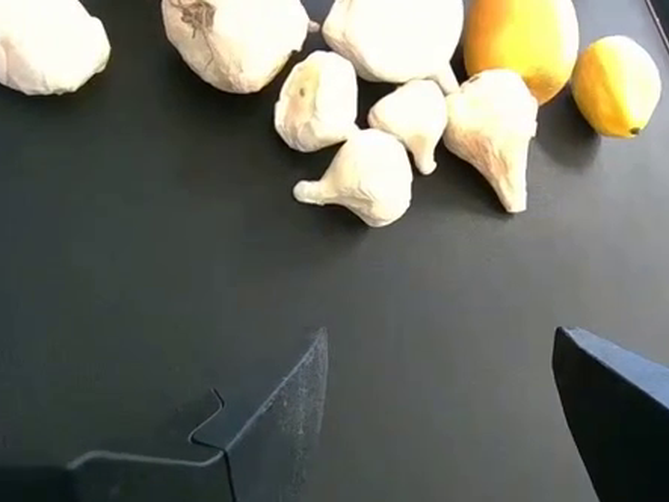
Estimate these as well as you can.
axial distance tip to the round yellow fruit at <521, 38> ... 16.5 centimetres
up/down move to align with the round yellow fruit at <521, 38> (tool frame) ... Up: 7.8 centimetres
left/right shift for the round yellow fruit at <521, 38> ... Right: 4.4 centimetres
